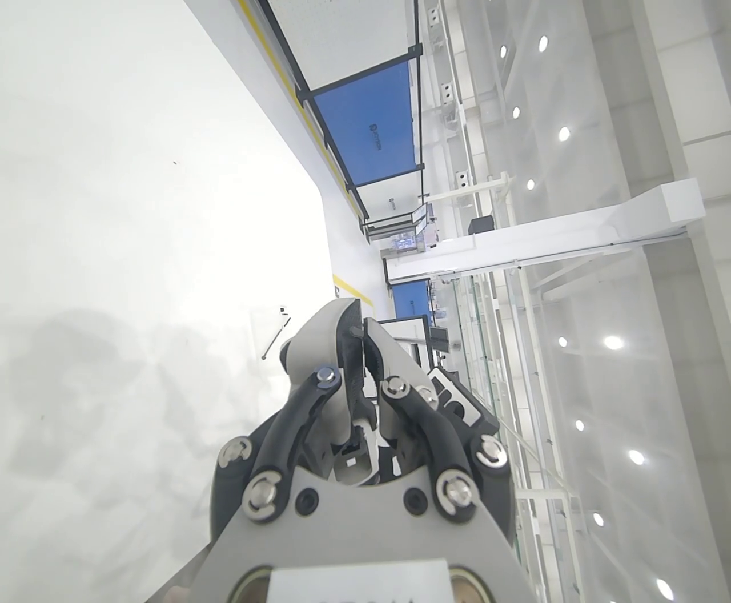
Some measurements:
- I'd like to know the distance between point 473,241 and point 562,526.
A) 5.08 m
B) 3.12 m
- A)
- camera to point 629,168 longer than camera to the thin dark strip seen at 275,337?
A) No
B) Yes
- B)
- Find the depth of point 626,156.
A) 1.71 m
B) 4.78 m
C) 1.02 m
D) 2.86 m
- D)
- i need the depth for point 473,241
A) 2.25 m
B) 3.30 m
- B)
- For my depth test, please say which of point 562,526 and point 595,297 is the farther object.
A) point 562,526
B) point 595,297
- A)
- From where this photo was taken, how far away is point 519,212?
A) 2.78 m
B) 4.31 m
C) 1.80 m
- B)
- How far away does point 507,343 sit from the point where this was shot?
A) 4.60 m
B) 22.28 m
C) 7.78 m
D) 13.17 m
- A)
